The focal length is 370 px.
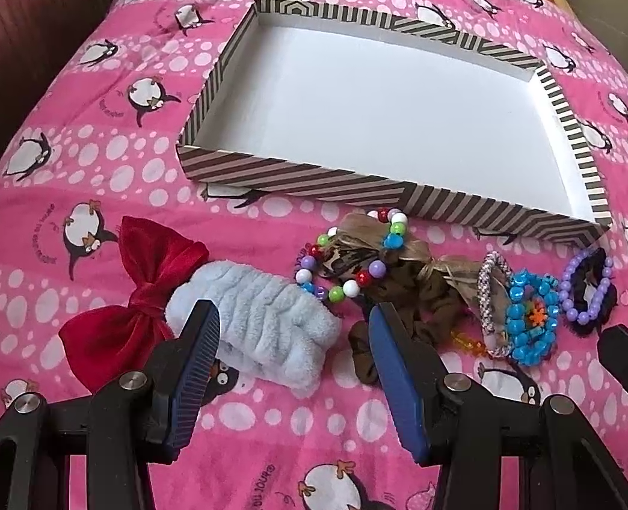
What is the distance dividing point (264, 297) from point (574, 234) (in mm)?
237

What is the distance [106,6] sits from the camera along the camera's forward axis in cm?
49.4

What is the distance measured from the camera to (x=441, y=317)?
7.87 inches

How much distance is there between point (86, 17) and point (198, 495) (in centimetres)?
70.3

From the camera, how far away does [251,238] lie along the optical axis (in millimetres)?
235

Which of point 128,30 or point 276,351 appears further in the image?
point 128,30

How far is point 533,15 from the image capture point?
40.4 centimetres

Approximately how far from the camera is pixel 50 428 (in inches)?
2.46

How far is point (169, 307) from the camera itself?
174mm

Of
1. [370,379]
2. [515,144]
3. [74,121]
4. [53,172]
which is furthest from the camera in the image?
[515,144]

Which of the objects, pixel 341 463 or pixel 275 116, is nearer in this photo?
pixel 341 463

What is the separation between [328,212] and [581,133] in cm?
25.7

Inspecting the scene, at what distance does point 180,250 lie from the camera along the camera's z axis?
0.686 feet

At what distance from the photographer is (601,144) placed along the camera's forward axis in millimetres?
327

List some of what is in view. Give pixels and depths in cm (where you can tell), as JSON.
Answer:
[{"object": "brown scrunchie", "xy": [424, 300], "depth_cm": 20.7}, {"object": "multicoloured bead bracelet", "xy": [346, 264]}, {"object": "red velvet bow", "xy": [151, 302], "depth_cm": 18.9}, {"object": "shallow striped box", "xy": [358, 186], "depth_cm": 22.6}, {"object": "pale blue fluffy band", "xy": [261, 324]}]

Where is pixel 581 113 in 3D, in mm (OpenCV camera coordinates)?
(337, -165, 348)

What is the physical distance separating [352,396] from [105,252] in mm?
179

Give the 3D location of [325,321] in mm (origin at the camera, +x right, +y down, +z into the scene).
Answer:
(6, 33, 183)
